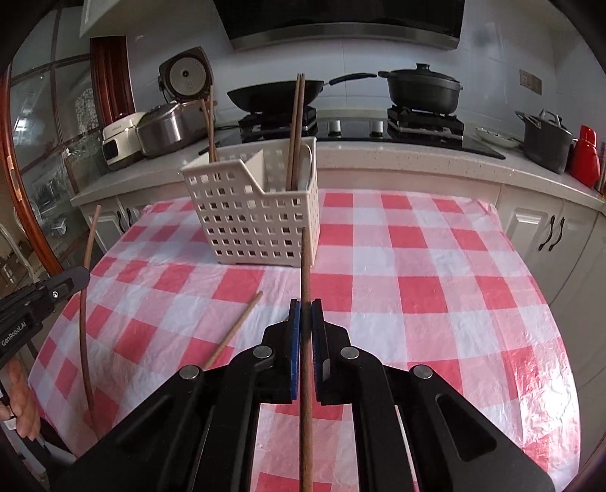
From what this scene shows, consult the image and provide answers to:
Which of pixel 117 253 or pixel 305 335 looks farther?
pixel 117 253

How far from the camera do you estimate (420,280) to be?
10.31 inches

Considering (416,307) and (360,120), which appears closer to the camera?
(416,307)

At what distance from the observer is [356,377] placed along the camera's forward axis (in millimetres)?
68

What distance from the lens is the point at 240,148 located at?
285mm

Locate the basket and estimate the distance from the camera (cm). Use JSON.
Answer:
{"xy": [258, 227], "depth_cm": 26.9}

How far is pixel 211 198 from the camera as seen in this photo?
0.251 meters

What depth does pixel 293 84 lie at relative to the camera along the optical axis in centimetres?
50.6

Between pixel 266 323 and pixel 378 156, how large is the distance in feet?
1.163

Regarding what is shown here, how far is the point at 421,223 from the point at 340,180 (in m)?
0.191

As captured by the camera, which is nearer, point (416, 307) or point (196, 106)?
point (416, 307)

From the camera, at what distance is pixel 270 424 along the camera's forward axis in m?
0.153

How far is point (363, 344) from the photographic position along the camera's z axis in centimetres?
20.8

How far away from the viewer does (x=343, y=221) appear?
15.02 inches

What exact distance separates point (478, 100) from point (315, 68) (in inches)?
29.57

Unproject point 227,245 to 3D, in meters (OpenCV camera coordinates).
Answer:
(-0.100, -0.007, 0.296)

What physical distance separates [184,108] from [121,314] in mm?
740

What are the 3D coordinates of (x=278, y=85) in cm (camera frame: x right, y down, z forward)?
(-6.8, -43.1, 50.0)
